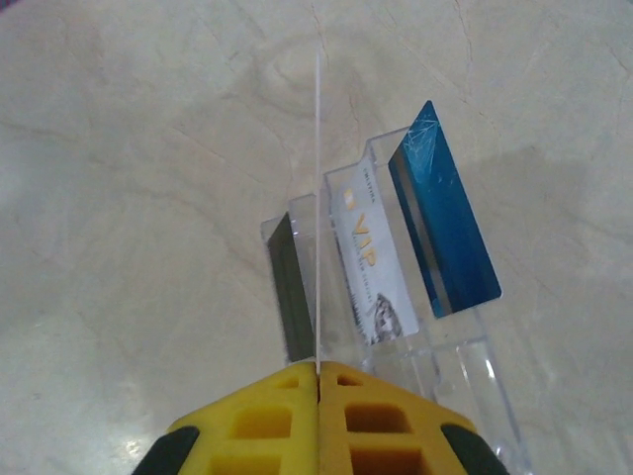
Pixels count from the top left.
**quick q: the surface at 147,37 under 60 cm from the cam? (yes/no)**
Yes.

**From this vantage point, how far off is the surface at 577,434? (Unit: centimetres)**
Around 21.8 cm.

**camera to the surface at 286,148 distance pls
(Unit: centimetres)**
Close to 30.2 cm.

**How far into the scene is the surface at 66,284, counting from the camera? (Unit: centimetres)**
The depth is 30.0 cm.

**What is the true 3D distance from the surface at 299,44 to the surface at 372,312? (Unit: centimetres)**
It's about 24.7 cm.

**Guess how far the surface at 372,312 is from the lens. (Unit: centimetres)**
Around 19.2 cm.

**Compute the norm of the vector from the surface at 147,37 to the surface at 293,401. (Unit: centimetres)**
About 39.1 cm.

